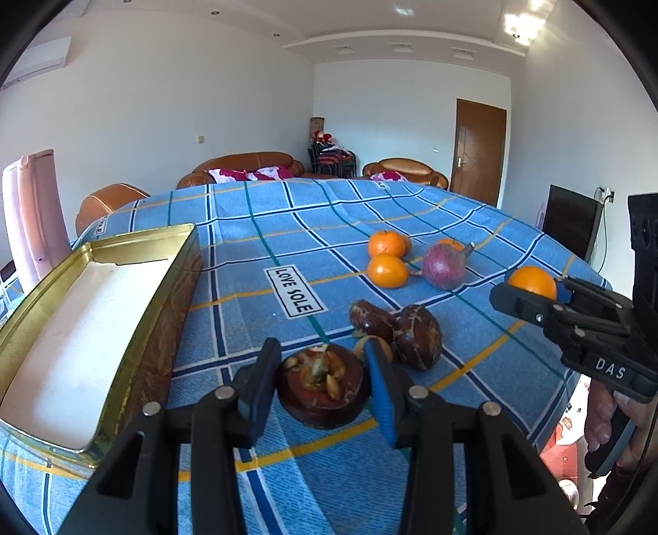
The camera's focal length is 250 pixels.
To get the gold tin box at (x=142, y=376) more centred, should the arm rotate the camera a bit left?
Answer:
yes
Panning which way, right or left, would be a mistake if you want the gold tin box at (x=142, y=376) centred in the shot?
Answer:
right
